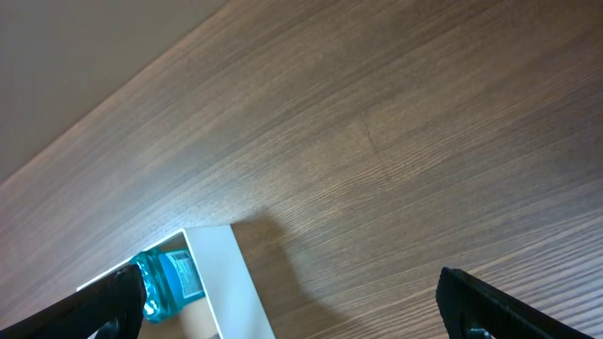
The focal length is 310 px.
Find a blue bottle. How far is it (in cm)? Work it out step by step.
Location: (171, 276)
Endpoints: (156, 249), (177, 311)
Apparent size = √((177 − 156)² + (311 − 249)²) = 65 px
True size ≈ 7.4 cm
Distance = focal length × true size ÷ apparent size = 310 × 7.4 ÷ 65 = 35.3 cm
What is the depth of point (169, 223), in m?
0.478
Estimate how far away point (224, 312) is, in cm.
34.4
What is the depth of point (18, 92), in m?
0.474
